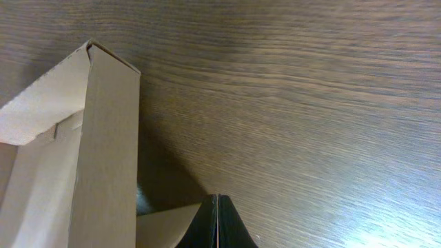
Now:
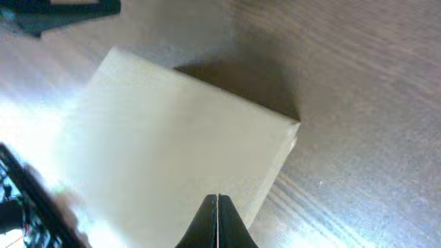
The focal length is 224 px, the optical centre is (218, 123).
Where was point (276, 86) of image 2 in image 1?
[166, 139]
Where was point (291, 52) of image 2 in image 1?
[163, 96]
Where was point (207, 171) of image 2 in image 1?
out of view
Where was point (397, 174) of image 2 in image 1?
[335, 200]
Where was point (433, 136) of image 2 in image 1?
[352, 140]
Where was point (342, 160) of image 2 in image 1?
[269, 201]
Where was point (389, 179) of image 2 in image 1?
[329, 208]
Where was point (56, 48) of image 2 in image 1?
out of view
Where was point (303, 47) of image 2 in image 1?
[172, 85]
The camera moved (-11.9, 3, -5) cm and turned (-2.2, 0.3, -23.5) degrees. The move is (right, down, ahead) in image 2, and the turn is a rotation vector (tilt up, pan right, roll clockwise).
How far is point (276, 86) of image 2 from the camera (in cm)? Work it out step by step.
Same point in image 1: (166, 139)
Lens distortion: small
Without the rotation = (166, 139) rotated by (2.2, -0.3, 23.5) degrees = (164, 108)
Parallax in x = 164 − 276 = -112 px
Pixels from centre = 164 − 218 = -54 px
Depth = (focal length × move right − pixels from centre × move ahead) ÷ parallax = (224 × (-11.9) − (-54) × (-5)) ÷ (-112) = (-2665.6 − 270) ÷ (-112) = -2935.6 ÷ (-112) = 26.2 cm
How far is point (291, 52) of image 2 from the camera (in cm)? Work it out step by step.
Same point in image 1: (163, 96)
Lens distortion: small
Without the rotation = (163, 96) rotated by (2.2, -0.3, 23.5) degrees = (179, 67)
Parallax in x = 179 − 291 = -112 px
Pixels from centre = 179 − 218 = -39 px
Depth = (focal length × move right − pixels from centre × move ahead) ÷ parallax = (224 × (-11.9) − (-39) × (-5)) ÷ (-112) = (-2665.6 − 195) ÷ (-112) = -2860.6 ÷ (-112) = 25.5 cm
